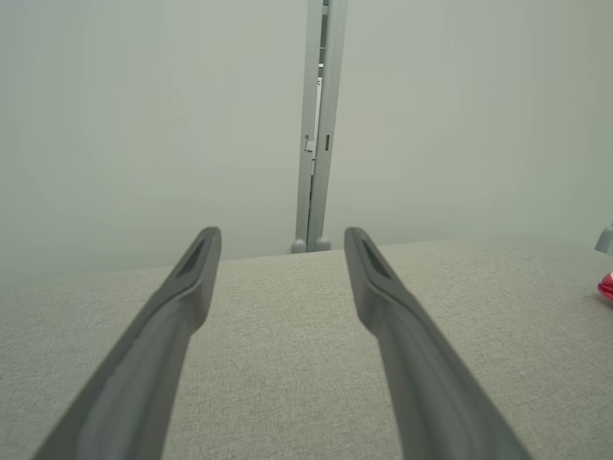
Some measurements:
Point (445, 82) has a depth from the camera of 28.5 in.
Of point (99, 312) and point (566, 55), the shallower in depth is point (99, 312).
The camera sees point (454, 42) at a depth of 27.1 in.
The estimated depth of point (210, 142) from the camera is 24.4 in.
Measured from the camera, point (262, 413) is 9.4 in away.
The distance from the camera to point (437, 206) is 34.4 in.
